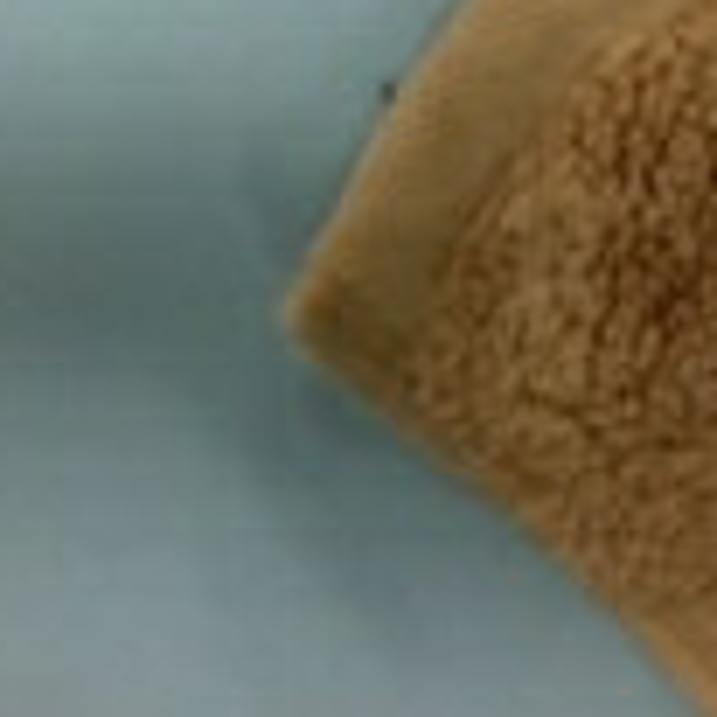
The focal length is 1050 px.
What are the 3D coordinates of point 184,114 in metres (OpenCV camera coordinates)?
(-0.017, -0.024, 0.107)

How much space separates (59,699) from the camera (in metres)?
0.130

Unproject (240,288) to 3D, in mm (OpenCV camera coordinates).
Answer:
(-12, -7, 112)

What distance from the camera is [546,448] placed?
109mm

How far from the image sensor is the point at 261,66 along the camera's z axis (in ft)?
0.345

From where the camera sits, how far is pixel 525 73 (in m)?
0.097

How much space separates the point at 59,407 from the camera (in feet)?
0.389

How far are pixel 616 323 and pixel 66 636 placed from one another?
74 millimetres

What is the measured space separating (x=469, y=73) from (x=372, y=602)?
0.062 metres

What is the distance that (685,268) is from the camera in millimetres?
101

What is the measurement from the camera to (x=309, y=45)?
104 mm

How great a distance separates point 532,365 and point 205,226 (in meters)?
0.037

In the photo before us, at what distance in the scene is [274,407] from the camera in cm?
11.6

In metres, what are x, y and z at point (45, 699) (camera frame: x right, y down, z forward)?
(-0.038, 0.041, 0.130)

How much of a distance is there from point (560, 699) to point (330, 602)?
0.030 metres

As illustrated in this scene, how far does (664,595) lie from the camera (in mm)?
116

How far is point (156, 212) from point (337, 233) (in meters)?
0.022

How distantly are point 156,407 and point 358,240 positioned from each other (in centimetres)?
3.4
